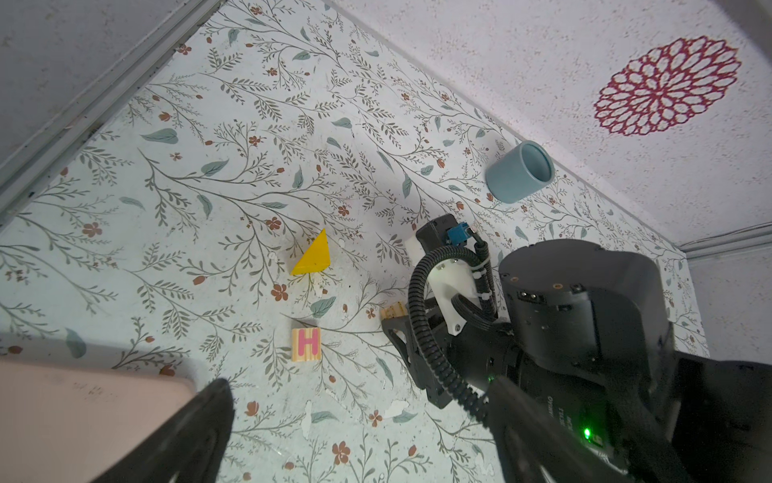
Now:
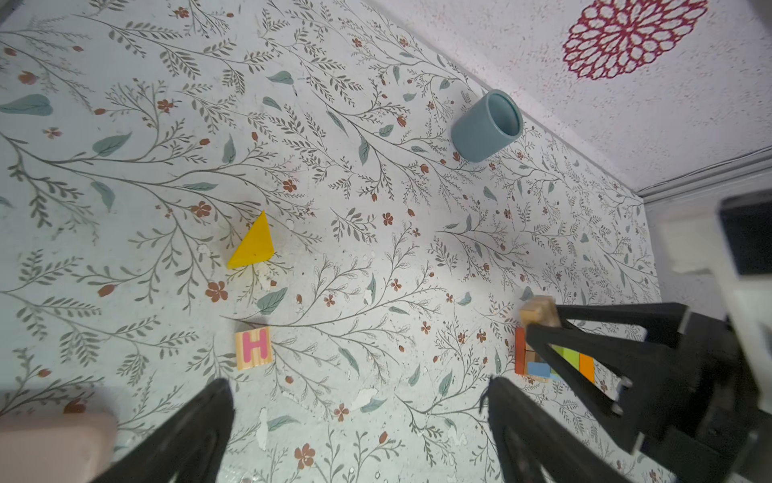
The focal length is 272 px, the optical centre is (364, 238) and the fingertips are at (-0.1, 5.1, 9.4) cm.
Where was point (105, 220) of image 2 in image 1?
[203, 225]
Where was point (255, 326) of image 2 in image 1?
[308, 326]
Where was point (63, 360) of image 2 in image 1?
[163, 331]
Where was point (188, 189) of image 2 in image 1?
[265, 207]
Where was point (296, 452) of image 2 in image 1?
[334, 447]
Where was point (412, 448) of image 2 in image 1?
[439, 467]
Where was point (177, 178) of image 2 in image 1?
[258, 197]
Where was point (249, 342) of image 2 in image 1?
[303, 338]
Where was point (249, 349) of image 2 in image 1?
[303, 345]
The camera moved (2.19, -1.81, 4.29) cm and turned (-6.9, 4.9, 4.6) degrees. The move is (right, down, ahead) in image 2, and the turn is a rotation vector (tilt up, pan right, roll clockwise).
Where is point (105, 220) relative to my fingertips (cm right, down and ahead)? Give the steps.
Match in image 1: (203, 225)
Lens distortion: small
Without the rotation = (203, 225) rotated by (6.9, -4.9, -4.6) degrees = (166, 205)
Disparity in x = 166 - 105 = 61 px
Pixels from centre = 166 - 364 = -198 px
Depth = (focal length × move right - pixels from centre × move ahead) / disparity = (272 × 2.19 - (-198) × 4.29) / 61 = (595.68 - (-849.42)) / 61 = 1445.1 / 61 = 23.7 cm
Right of the camera = (x - centre x) × depth / focal length = (105 - 364) × 23.7 / 272 = -22.6 cm
Down from the camera = (y - centre y) × depth / focal length = (220 - 238) × 23.7 / 272 = -1.6 cm
Offset = (right, down, depth) - fingertips = (-22.6, -1.6, 23.7) - (-0.1, 5.1, 9.4) = (-22.5, -6.7, 14.3) cm
If I closed now, would that point be between the fingertips? no
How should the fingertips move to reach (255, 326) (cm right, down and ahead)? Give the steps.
Match in image 1: (308, 326)
Lens distortion: small
Without the rotation = (308, 326) rotated by (6.9, -4.9, -4.6) degrees = (291, 297)
Disparity in x = 291 - 255 = 36 px
Pixels from centre = 291 - 364 = -73 px
Depth = (focal length × move right - pixels from centre × move ahead) / disparity = (272 × 2.19 - (-73) × 4.29) / 36 = (595.68 - (-313.17)) / 36 = 908.85 / 36 = 25.2 cm
Right of the camera ≈ -10.0 cm
Down from the camera ≈ 7.6 cm
Offset = (right, down, depth) - fingertips = (-10.0, 7.6, 25.2) - (-0.1, 5.1, 9.4) = (-9.9, 2.5, 15.8) cm
If I closed now, would that point be between the fingertips? no
